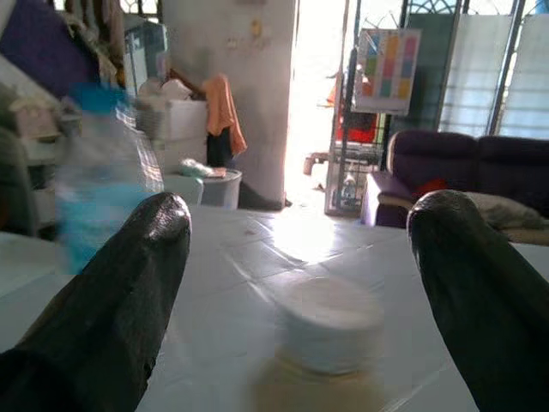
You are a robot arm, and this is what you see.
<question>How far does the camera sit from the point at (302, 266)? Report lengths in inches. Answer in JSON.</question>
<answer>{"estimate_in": 19.2}</answer>
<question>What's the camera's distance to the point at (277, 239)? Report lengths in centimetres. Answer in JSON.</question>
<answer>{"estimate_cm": 57.8}</answer>
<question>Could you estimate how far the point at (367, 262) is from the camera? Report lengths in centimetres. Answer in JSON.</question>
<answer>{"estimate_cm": 51.3}</answer>
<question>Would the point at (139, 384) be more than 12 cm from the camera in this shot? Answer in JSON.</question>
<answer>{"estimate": false}</answer>
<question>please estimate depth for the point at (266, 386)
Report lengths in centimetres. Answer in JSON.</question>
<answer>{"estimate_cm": 27.2}</answer>
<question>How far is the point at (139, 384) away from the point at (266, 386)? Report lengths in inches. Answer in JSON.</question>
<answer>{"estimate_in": 9.2}</answer>
